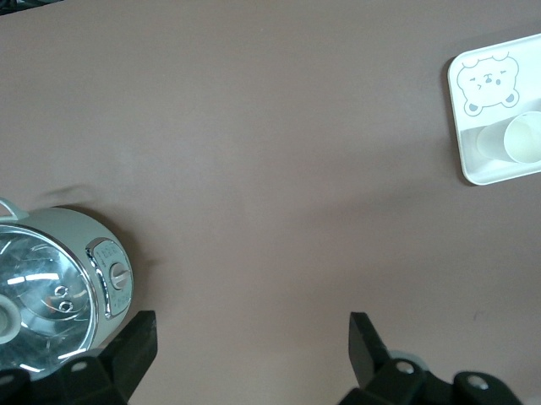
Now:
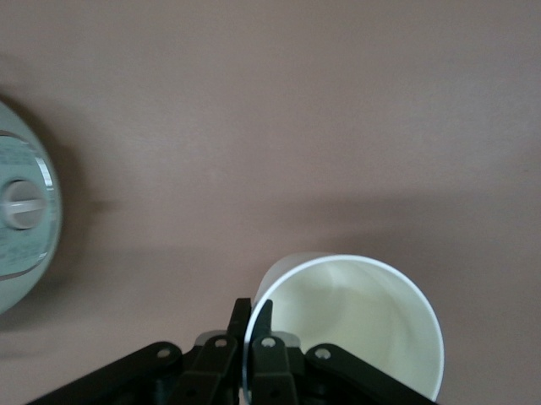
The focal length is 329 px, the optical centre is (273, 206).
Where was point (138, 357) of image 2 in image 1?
on the gripper
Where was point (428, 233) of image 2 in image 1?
[352, 245]
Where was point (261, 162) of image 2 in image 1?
[242, 220]
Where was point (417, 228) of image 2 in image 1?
[345, 243]
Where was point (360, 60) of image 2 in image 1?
[291, 149]
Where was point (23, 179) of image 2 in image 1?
[115, 262]
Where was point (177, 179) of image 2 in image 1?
[194, 239]
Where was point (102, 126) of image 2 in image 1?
[144, 216]
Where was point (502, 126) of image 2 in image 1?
[387, 172]
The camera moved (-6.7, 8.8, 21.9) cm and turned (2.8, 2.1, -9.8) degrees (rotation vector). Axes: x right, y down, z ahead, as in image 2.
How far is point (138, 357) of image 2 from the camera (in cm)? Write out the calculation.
In image 1: it moves with the camera, so can't triangulate
Depth: about 10.8 cm
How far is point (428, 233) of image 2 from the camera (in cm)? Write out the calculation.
In image 1: (352, 245)
Lens distortion: small
Without the rotation = (352, 245) rotated by (-2.8, -2.1, 9.8) degrees = (331, 273)
Parallax in x = 331 - 428 = -97 px
Pixels from centre = 331 - 273 = 58 px
Depth = (focal length * move right - pixels from centre * move ahead) / parallax = (329 * (-6.7) - 58 * 21.9) / (-97) = (-2204.3 - 1270.2) / (-97) = -3474.5 / (-97) = 35.8 cm
